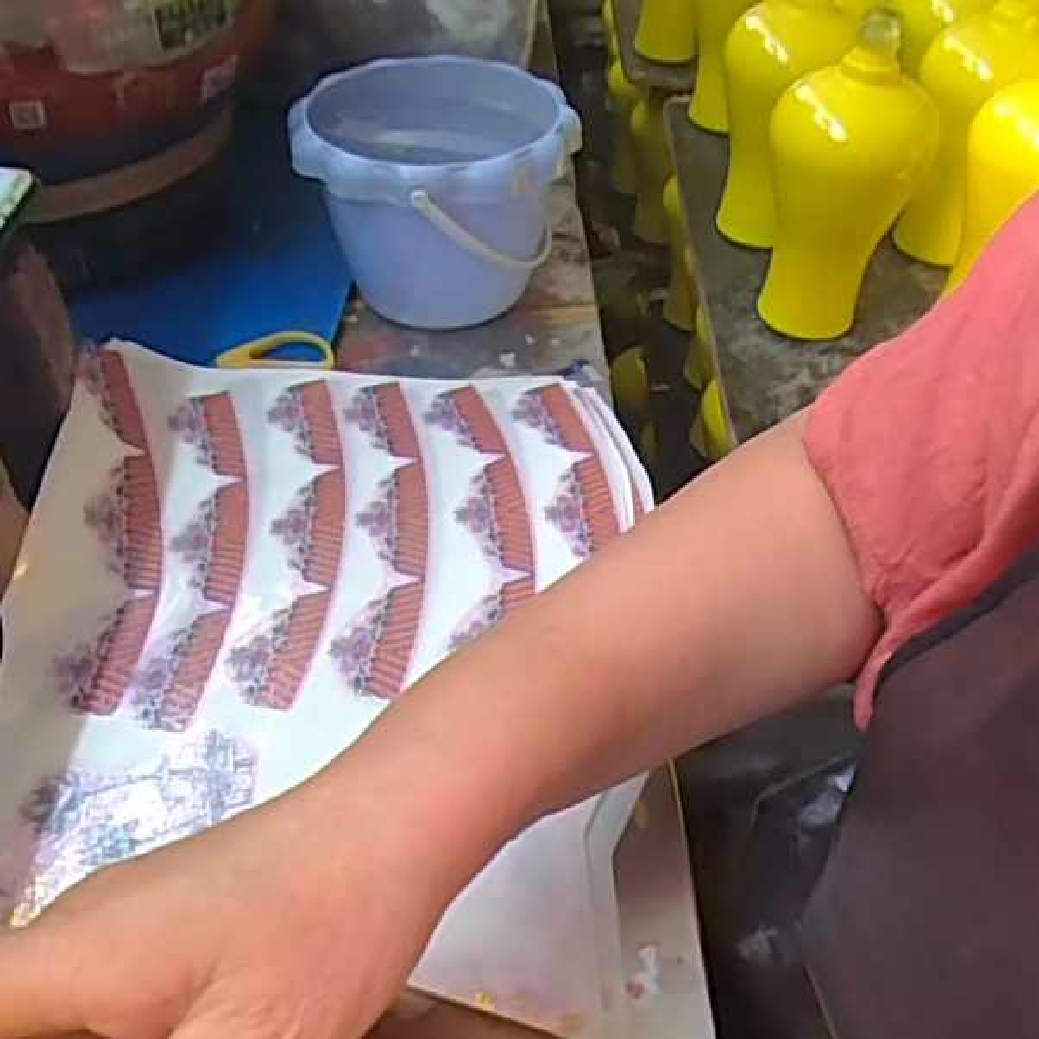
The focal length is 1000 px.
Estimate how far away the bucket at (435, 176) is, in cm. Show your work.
Edge pixels: (287, 136), (582, 136)
True span: about 17.2 cm
Span in pixels = 582 - 287 = 295 px
Distance = focal length * true span / span in pixels = 1000 * 17.2 / 295 = 58.3 cm
